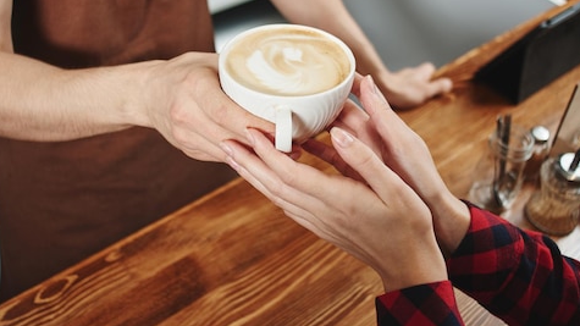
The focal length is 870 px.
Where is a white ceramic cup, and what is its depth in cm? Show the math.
Position in the image: (288, 78)
Opposite edges: (220, 55), (347, 98)
Span in pixels = √((347 − 220)² + (98 − 55)²) = 134 px
Actual span ≈ 10.0 cm
Distance from the camera = focal length × actual span ÷ span in pixels = 870 × 10.0 ÷ 134 = 64.9 cm
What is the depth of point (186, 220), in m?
0.802
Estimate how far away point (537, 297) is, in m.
0.676
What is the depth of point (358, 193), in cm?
63.1
